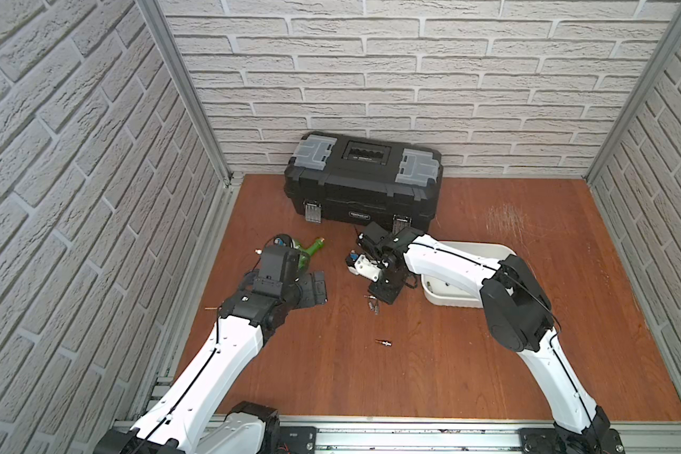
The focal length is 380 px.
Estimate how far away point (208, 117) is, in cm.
109.4
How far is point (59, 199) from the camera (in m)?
0.633
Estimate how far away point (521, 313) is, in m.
0.593
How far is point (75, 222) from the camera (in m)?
0.664
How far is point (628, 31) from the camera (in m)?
0.907
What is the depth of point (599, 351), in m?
0.879
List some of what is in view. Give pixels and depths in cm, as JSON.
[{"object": "black plastic toolbox", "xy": [345, 179], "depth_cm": 98.5}]
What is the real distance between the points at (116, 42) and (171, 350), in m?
0.681
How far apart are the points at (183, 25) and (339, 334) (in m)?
0.812
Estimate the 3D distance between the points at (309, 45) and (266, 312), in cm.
66.6
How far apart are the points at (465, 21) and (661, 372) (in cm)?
90.5
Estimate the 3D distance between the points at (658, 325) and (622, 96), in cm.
60.5
